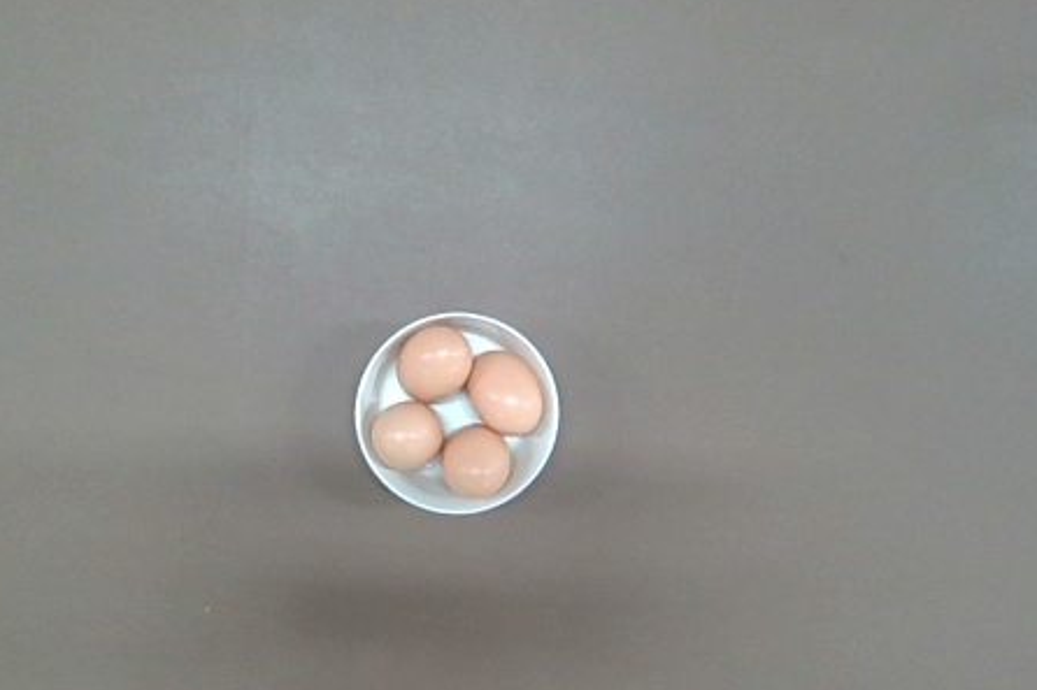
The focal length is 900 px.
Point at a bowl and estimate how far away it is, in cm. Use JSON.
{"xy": [422, 489], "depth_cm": 55.3}
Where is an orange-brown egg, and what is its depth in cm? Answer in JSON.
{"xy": [475, 456], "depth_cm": 53.7}
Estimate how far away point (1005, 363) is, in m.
0.584
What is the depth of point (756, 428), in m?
0.589
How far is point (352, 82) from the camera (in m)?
0.539
